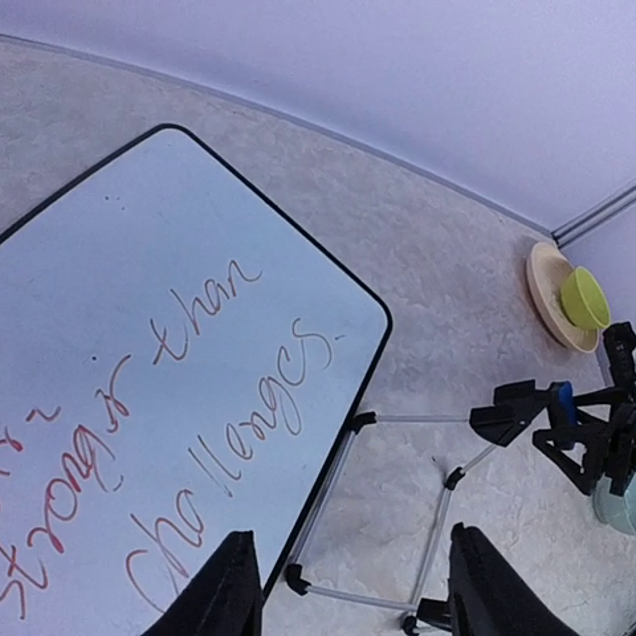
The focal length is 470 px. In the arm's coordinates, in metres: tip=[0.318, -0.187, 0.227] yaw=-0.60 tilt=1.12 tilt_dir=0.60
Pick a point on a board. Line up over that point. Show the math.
Board: at (151, 361)
Spot straight below the gripper: (145, 554)
Gap right in the picture ≈ -0.012 m
Gap up in the picture ≈ 0.130 m
Picture right, in the arm's axes = (cos(yaw), sin(yaw)) = (cos(-0.60), sin(-0.60)) = (0.825, -0.565)
Picture up, in the arm's axes = (-sin(yaw), cos(yaw)) = (0.565, 0.825)
Move = gap right × picture right + gap up × picture up = -0.012 × (0.825, -0.565) + 0.130 × (0.565, 0.825) = (0.064, 0.114) m
Target = tip + move = (0.318, -0.187) + (0.064, 0.114) = (0.382, -0.073) m
Distance to move = √(0.064² + 0.114²) = 0.131 m
Lined up already (within 0.02 m)? 0.131 ≥ 0.02, so no
